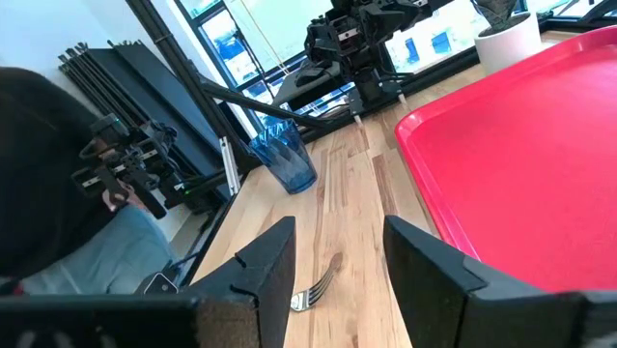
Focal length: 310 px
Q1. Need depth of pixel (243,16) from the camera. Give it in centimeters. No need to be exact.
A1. Estimated at 297 centimeters.

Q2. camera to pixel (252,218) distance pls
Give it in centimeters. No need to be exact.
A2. 57 centimeters.

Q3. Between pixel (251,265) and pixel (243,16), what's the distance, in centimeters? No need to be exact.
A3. Straight line: 332 centimeters.

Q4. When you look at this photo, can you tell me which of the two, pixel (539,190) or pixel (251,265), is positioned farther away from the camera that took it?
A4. pixel (539,190)

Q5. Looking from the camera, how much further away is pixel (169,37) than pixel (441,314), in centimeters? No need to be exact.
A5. About 62 centimeters.

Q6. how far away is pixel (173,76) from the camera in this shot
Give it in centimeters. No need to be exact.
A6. It's 323 centimeters away.

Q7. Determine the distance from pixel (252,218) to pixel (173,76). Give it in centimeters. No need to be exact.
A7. Just about 315 centimeters.

